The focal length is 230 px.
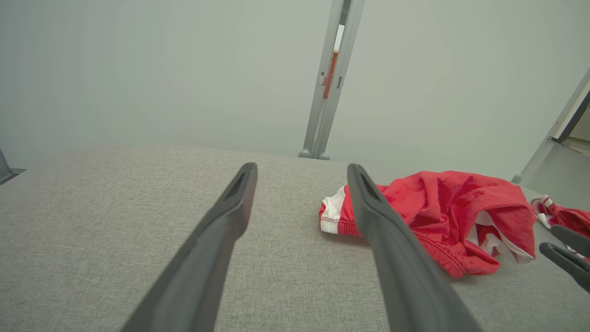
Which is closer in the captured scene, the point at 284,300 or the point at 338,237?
the point at 284,300

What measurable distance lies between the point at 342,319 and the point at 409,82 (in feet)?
2.377

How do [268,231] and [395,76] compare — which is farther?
[395,76]

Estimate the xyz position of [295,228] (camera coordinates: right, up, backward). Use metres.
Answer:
(0.001, -0.086, -0.277)

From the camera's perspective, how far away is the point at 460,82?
0.734 m

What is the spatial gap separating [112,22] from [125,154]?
0.431 metres

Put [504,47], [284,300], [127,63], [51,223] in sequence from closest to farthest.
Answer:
1. [284,300]
2. [51,223]
3. [127,63]
4. [504,47]

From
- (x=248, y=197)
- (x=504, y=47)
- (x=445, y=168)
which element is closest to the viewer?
(x=248, y=197)

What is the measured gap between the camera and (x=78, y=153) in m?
0.363

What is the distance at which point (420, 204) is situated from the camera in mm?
273

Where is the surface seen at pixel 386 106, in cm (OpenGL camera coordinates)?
(30.3, 17.3, -74.7)

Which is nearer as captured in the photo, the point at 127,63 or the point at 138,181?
the point at 138,181

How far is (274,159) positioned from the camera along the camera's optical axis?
43.8cm

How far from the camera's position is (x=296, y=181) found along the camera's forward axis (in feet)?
1.211

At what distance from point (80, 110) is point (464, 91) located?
122.2 centimetres

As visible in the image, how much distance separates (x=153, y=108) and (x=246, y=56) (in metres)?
0.326

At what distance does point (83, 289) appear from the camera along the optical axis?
0.180m

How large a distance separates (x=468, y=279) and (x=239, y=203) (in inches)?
12.03

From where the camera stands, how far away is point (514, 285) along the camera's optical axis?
0.836 feet

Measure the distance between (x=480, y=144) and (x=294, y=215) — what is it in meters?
0.937

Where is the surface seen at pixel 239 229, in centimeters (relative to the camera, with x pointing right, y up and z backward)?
(-2.0, -2.6, -8.2)

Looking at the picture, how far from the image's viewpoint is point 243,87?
0.677 meters

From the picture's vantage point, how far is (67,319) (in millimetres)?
160
